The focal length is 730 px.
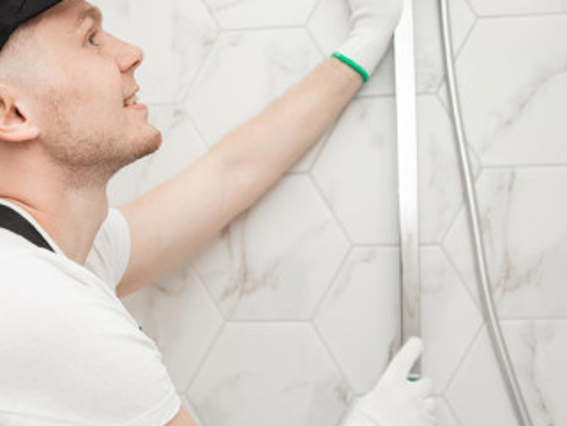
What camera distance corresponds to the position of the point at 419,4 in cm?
116

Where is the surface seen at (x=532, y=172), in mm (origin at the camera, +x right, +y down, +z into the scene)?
(363, -58, 1139)

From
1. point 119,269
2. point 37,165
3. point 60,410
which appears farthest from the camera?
point 119,269

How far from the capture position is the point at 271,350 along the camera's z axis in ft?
3.76

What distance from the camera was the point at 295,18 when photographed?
46.0 inches

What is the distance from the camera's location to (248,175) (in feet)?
3.56

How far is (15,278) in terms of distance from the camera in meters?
0.71

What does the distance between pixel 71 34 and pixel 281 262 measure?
47cm

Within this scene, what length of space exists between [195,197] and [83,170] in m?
0.21

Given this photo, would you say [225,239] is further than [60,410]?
Yes

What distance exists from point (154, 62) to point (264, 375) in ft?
1.73

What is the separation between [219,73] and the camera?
1171 millimetres

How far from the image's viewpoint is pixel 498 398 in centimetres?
112

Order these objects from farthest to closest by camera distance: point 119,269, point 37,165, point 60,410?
point 119,269
point 37,165
point 60,410

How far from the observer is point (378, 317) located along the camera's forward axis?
1.14 meters

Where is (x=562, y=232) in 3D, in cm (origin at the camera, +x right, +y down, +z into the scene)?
(41, 3, 113)

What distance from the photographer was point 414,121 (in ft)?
3.62

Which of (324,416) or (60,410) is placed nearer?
(60,410)

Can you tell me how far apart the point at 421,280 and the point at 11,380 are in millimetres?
659

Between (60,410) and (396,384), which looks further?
(396,384)

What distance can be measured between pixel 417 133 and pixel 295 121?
0.19 meters

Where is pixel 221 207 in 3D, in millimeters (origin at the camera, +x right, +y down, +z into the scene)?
(-92, -8, 1077)

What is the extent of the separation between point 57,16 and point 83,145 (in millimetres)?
167
